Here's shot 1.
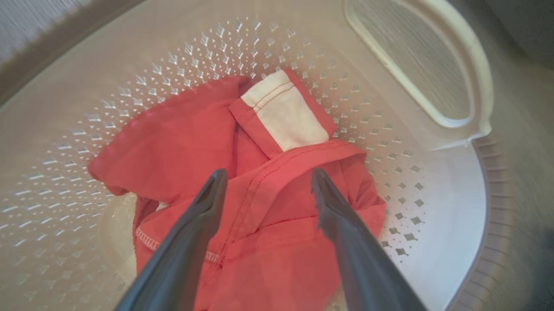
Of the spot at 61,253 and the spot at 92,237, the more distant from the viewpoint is the spot at 92,237.
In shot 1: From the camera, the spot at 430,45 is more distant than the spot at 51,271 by seventeen centimetres.
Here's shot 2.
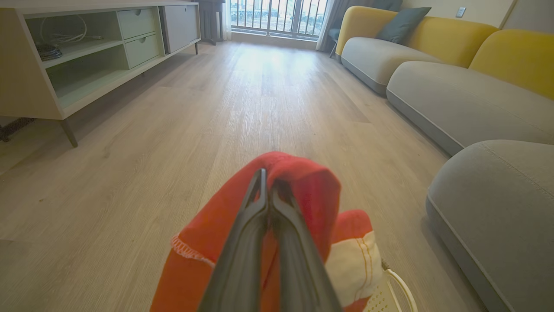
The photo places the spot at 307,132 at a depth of one hundred eighteen centimetres.
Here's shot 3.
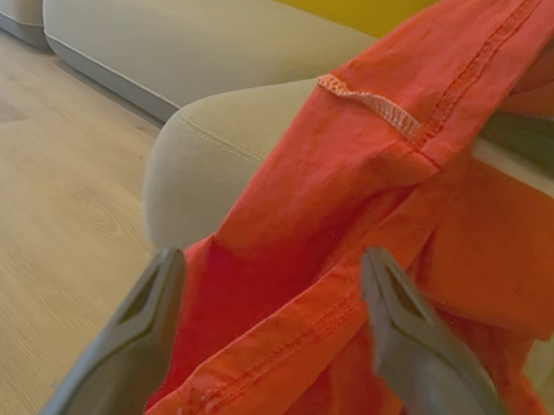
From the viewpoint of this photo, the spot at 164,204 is sixty-four centimetres away.
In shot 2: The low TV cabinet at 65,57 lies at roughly seventy-nine centimetres from the camera.
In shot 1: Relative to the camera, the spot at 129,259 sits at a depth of twenty-one centimetres.
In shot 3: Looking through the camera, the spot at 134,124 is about one hundred thirty-two centimetres away.
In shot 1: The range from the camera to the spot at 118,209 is twenty centimetres.
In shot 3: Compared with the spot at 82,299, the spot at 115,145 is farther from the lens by forty-six centimetres.
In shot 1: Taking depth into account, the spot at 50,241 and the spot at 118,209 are six centimetres apart.
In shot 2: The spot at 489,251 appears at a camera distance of forty-six centimetres.
